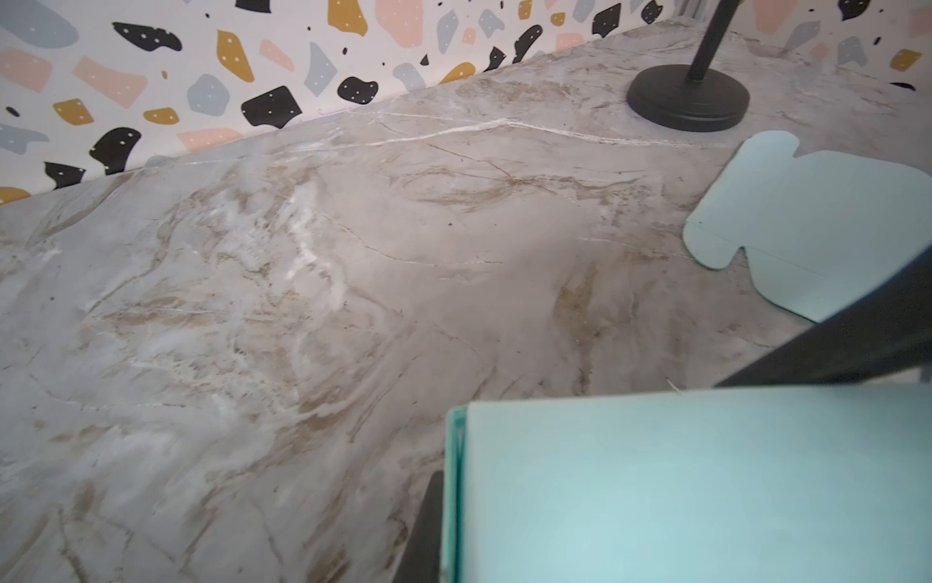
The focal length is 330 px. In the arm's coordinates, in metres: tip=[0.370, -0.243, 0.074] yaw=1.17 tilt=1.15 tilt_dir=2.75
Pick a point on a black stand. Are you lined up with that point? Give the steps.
Black stand: at (690, 98)
Spot straight below the gripper: (460, 529)
Offset right in the image ≈ 0.233 m
Offset up in the image ≈ 0.332 m
Image right, in the arm's axes = (cos(yaw), sin(yaw)) = (cos(1.17), sin(1.17)) = (0.390, 0.921)
Image up, in the arm's axes = (-sin(yaw), cos(yaw)) = (-0.921, 0.390)
Move = offset right × image right + offset up × image up = 0.233 × (0.390, 0.921) + 0.332 × (-0.921, 0.390) = (-0.215, 0.344) m
Target = tip + move = (0.370, -0.243) + (-0.215, 0.344) = (0.155, 0.101) m
Distance to move = √((-0.215)² + 0.344²) = 0.406 m
Lined up (within 0.02 m)? 0.406 ≥ 0.02, so no
